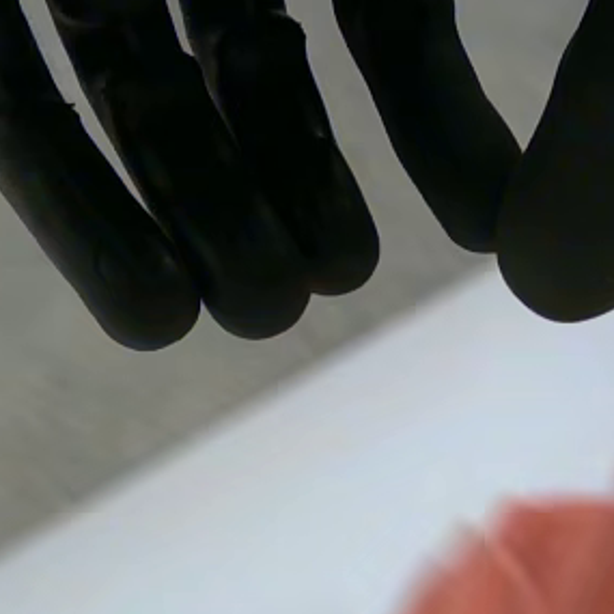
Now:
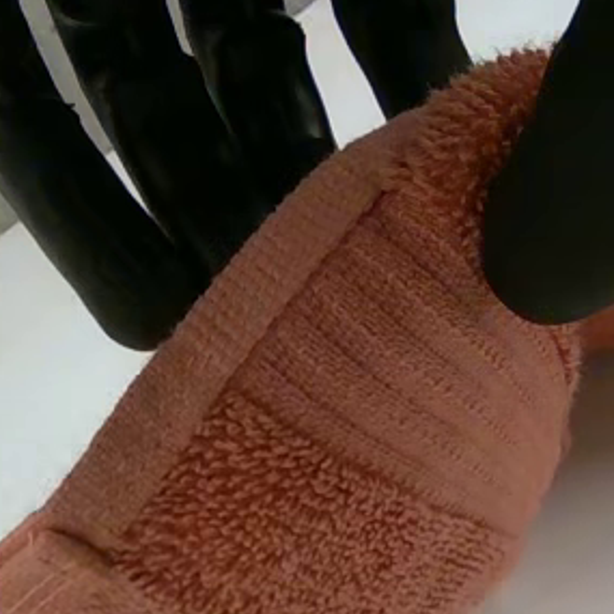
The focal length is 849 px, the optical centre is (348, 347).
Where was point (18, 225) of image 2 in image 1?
out of view
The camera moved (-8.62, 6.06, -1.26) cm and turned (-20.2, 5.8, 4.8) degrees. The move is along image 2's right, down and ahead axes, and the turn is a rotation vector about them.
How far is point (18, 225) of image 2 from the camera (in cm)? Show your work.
Match in image 1: out of view, so can't triangulate
Depth by eye: about 67.6 cm
